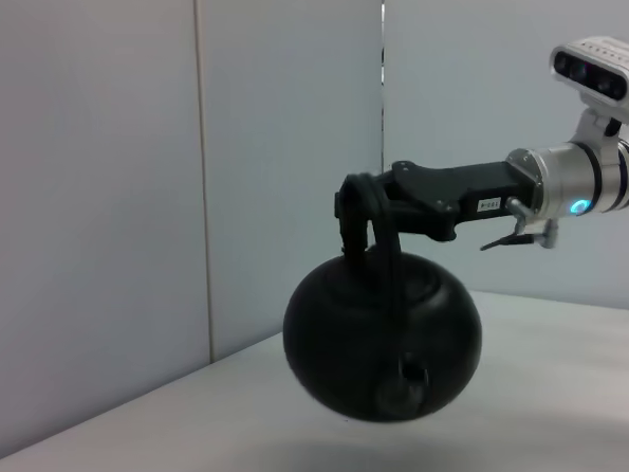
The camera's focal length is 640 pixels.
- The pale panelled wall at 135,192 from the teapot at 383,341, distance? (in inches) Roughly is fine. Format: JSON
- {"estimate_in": 12}
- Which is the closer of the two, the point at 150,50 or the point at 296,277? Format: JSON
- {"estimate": "point at 150,50"}
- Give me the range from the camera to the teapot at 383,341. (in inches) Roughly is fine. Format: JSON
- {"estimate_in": 15}
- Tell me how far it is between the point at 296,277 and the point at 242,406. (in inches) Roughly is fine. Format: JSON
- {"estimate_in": 10}
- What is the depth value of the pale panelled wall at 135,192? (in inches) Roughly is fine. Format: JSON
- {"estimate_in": 22}
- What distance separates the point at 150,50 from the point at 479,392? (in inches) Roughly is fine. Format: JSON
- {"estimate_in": 16}
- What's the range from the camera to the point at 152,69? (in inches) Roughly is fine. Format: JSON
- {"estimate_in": 23}
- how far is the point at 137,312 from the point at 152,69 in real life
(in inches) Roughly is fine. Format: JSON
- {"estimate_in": 9}
